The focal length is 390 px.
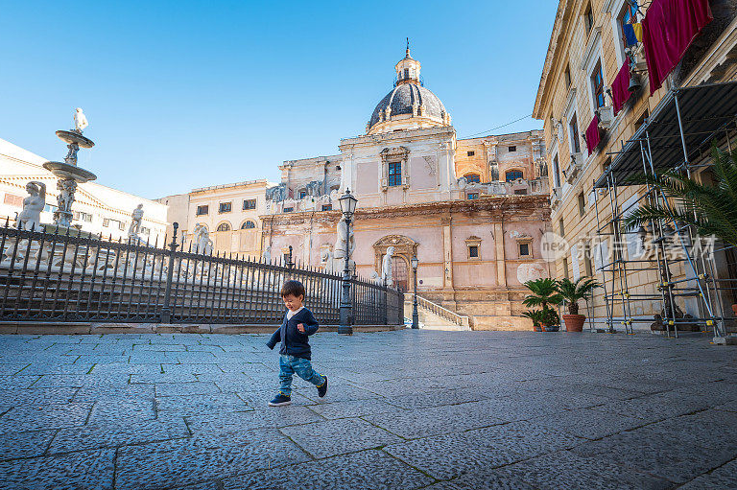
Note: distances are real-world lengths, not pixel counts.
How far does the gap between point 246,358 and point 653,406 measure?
3.85m

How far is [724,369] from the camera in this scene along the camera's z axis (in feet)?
11.6

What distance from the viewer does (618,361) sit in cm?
434

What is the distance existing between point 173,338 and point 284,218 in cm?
2604

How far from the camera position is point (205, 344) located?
5816mm

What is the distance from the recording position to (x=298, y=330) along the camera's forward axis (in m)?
2.56

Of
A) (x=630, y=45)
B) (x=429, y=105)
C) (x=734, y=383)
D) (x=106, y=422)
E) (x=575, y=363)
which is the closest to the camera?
(x=106, y=422)

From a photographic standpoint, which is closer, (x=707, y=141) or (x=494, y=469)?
(x=494, y=469)

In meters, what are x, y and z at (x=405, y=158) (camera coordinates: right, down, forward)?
(2.88, -6.73, 30.44)

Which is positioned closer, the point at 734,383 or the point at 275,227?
the point at 734,383

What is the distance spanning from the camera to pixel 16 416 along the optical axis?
1933mm

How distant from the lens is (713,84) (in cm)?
598

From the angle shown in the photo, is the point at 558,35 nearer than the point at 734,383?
No

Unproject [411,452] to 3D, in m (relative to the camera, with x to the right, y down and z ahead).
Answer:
(0.17, 0.83, 1.56)

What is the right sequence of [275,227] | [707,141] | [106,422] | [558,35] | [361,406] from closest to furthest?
[106,422] → [361,406] → [707,141] → [558,35] → [275,227]

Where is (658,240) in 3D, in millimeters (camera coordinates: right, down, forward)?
(5175, -84, 6941)

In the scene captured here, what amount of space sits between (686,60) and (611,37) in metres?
4.61

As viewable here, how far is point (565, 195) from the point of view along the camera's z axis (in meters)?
17.5

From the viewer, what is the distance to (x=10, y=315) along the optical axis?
629 centimetres

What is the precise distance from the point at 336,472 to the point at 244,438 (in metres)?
0.56

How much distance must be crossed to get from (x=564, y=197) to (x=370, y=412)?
18.2 m

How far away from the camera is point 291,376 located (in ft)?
8.17

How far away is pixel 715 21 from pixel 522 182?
884 inches
